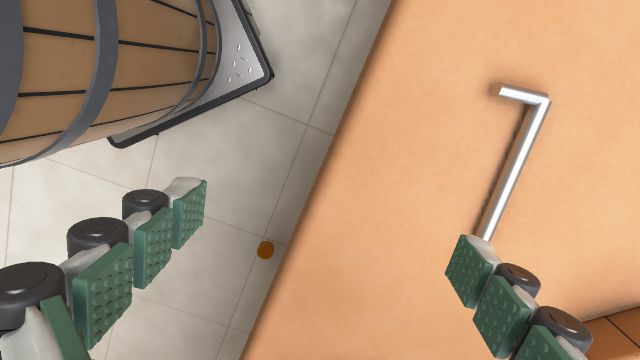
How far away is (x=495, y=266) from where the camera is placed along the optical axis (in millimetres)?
125

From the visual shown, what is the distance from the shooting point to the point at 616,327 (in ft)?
0.88

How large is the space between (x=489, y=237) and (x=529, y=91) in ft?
0.36

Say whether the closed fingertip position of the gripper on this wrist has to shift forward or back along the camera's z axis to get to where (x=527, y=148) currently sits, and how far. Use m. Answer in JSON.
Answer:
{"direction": "forward", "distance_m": 0.078}

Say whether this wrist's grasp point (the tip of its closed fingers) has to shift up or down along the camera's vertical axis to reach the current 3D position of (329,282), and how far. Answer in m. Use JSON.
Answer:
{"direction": "down", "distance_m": 0.068}

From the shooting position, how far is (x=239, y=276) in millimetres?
1164

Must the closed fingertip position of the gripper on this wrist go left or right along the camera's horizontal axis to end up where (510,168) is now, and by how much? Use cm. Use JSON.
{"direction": "right", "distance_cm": 13.3}

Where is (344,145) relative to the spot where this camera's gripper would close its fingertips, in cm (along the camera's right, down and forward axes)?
(1.4, -4.8, 9.4)

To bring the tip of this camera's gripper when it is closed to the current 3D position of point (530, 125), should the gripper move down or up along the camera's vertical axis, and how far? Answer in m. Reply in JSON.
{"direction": "up", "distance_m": 0.060}

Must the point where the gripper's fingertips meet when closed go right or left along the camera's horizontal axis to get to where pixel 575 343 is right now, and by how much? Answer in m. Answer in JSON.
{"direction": "right", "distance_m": 0.068}

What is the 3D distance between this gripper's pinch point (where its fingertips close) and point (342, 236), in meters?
0.12

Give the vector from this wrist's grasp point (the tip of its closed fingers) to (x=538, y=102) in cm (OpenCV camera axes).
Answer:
(14.3, -7.5, 6.9)

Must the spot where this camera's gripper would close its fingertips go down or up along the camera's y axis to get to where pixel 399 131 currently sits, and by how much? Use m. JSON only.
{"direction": "up", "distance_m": 0.058}

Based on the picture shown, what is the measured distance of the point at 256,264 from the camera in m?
1.15

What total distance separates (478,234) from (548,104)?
0.345ft

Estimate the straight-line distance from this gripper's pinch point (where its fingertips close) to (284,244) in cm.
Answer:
99.7

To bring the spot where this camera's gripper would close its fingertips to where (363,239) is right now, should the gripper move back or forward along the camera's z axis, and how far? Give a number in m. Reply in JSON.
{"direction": "forward", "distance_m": 0.119}

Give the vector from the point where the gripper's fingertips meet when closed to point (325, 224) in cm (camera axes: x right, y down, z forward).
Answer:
(0.0, 1.4, 11.5)

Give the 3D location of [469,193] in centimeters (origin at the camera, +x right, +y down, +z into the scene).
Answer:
(11.7, 1.1, 25.1)
